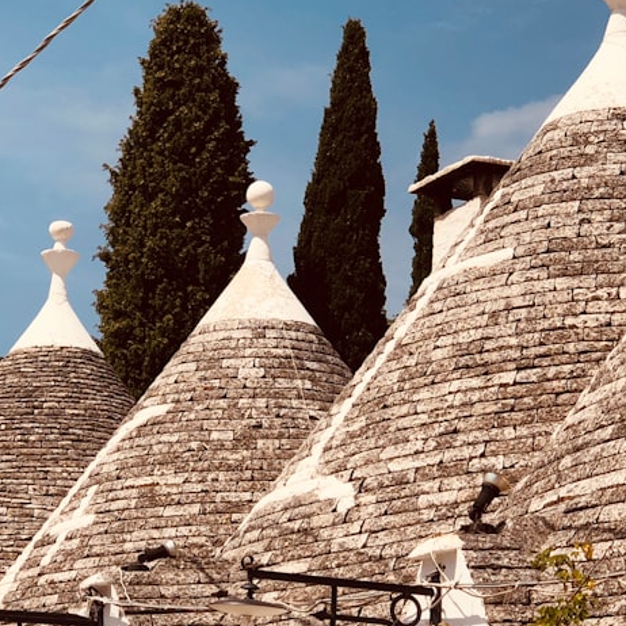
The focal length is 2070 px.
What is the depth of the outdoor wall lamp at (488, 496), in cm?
1057.8
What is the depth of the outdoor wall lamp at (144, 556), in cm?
1428.5
